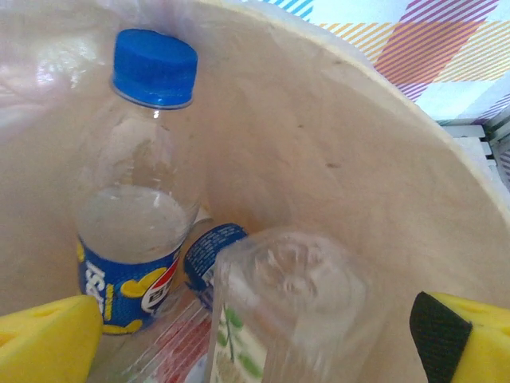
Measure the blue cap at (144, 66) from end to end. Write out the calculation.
Actual size ≈ 2.8 cm
Opposite edges: (114, 61), (195, 76)
Size in pixels = √((195 - 114)² + (76 - 61)²) = 82 px
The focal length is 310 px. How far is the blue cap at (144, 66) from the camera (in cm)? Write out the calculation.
Distance = focal length · actual size / size in pixels = 310 · 2.8 / 82 = 10.6 cm
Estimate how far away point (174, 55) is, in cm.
10.8
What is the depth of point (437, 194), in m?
0.102
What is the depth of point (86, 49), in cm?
11.8
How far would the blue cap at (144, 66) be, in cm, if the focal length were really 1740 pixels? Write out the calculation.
Distance = focal length · actual size / size in pixels = 1740 · 2.8 / 82 = 59.4 cm
